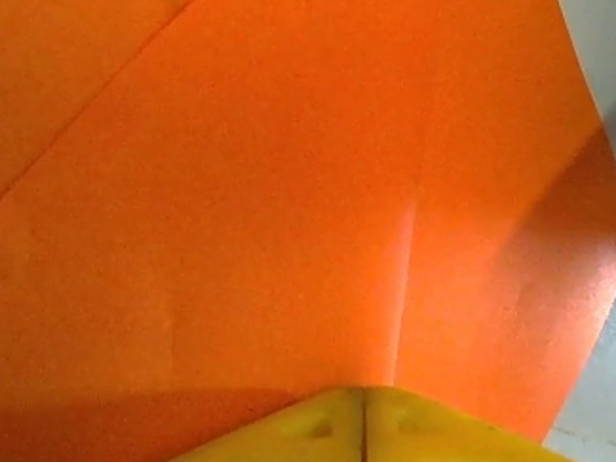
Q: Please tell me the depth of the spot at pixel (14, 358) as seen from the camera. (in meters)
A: 0.065 m
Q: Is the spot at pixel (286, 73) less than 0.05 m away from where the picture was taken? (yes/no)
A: no
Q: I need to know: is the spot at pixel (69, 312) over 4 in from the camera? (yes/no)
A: no
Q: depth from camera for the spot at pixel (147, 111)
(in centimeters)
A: 6.8 cm
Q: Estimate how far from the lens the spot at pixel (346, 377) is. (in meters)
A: 0.095 m
